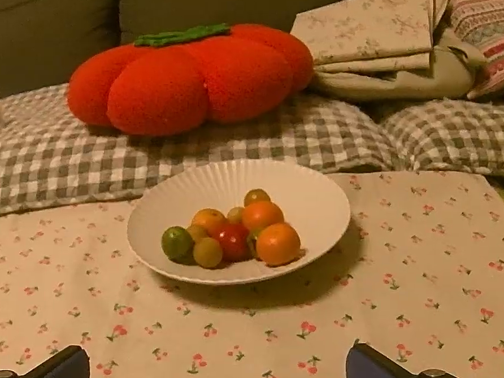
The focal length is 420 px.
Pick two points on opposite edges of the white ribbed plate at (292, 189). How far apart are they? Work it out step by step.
Real span ≈ 20.9 cm
Edge pixels: (127, 235), (350, 209)
Span in pixels = √((350 − 127)² + (235 − 209)²) = 225 px
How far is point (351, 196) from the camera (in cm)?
45.1
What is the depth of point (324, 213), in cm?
39.4
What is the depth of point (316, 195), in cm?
41.9
